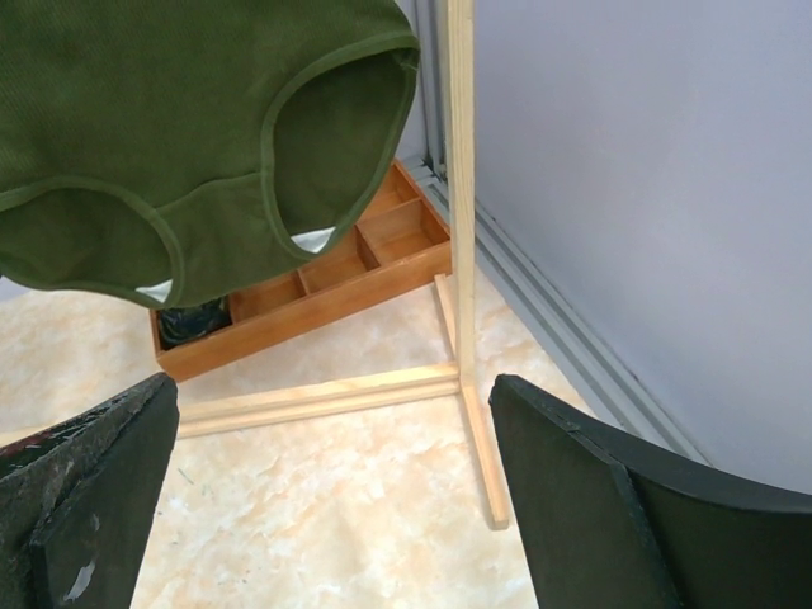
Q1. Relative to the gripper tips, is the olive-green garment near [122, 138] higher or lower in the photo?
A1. Higher.

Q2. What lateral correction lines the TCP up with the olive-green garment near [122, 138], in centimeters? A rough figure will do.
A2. 11cm left.

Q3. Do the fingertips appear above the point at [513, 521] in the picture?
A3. Yes.

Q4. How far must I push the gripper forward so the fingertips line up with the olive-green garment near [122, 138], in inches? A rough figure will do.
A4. Roughly 6in.

